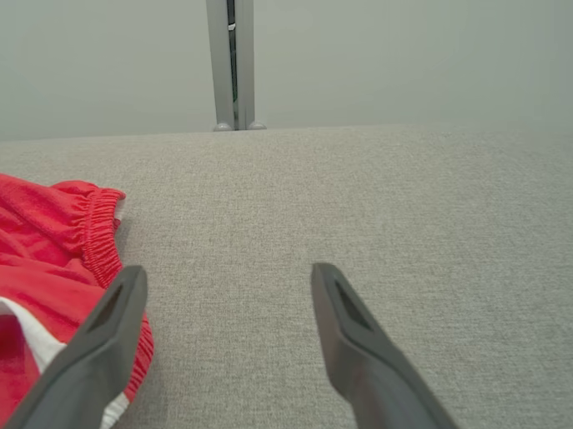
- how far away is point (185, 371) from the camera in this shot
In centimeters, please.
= 19.6
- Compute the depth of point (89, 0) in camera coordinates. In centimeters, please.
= 69.6
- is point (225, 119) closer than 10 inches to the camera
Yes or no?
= No.
